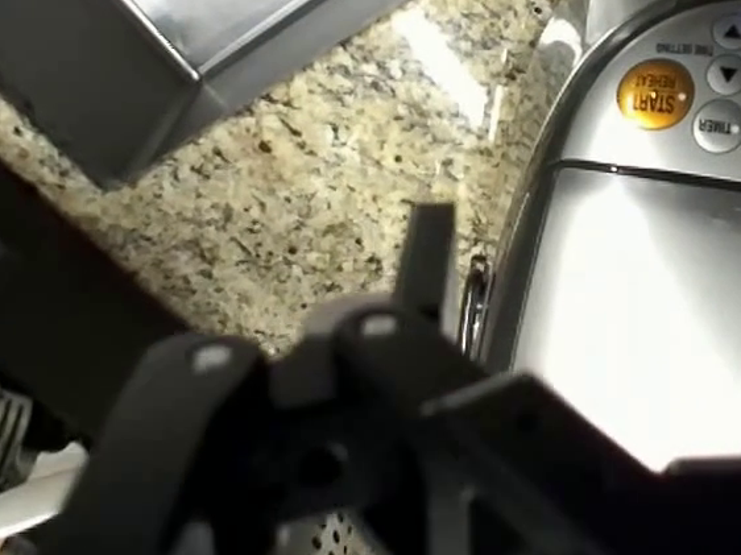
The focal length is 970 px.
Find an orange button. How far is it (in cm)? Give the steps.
Position in the image: (655, 90)
Endpoints: (617, 94), (692, 94)
Size in the image = 692 - 617 = 75 px
Actual size ≈ 2.7 cm
Distance from the camera = focal length × actual size / size in the image = 970 × 2.7 / 75 = 34.9 cm
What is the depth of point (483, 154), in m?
0.548
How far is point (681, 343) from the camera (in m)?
0.346
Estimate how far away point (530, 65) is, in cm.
51.7
